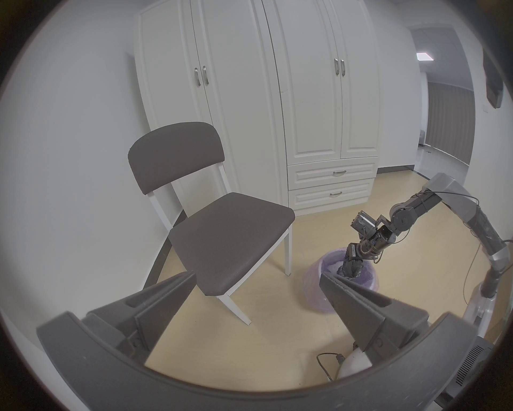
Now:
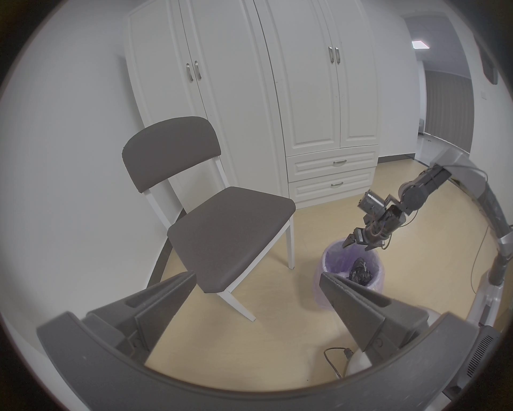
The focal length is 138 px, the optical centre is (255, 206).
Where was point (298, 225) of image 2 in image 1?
[296, 232]
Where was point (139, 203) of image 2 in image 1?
[140, 205]
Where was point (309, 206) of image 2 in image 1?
[307, 213]
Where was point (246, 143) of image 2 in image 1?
[249, 150]
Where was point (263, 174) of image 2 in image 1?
[264, 181]
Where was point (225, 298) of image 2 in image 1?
[224, 301]
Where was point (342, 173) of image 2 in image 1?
[341, 183]
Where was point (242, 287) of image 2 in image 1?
[239, 291]
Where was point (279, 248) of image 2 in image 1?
[277, 254]
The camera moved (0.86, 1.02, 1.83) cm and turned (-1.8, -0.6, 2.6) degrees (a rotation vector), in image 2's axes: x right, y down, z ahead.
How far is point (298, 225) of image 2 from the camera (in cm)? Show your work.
In image 1: (296, 232)
Lens distortion: small
With the camera's turn undone = (296, 232) rotated by (1.8, 0.6, -2.6) degrees = (298, 226)
Shift in y = 226 - 225 = 1 px, too small to triangulate
Depth ~ 96.0 cm
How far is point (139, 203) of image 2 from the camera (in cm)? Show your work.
In image 1: (140, 205)
Lens distortion: too large to triangulate
Depth ~ 76.8 cm
